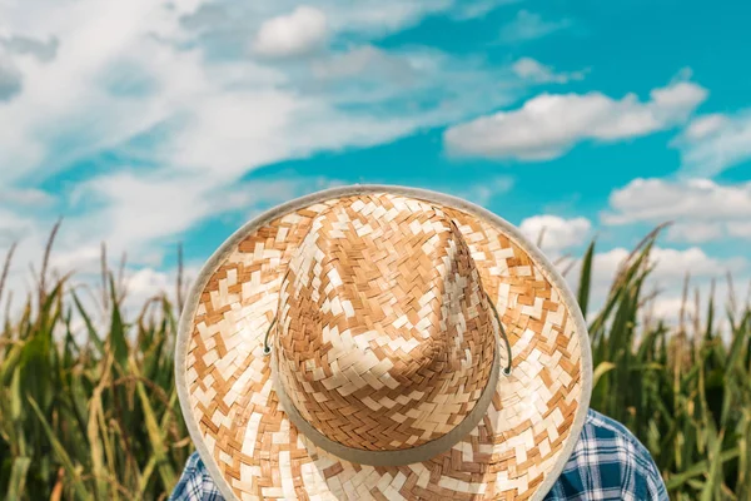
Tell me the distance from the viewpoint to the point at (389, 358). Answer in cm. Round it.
86 centimeters
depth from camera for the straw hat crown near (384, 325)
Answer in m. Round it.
0.88 meters
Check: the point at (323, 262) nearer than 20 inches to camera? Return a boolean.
false
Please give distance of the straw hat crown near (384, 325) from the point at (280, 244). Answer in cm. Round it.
17 centimeters
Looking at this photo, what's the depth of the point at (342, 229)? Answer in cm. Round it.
92 centimeters
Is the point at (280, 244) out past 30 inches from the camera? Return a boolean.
true
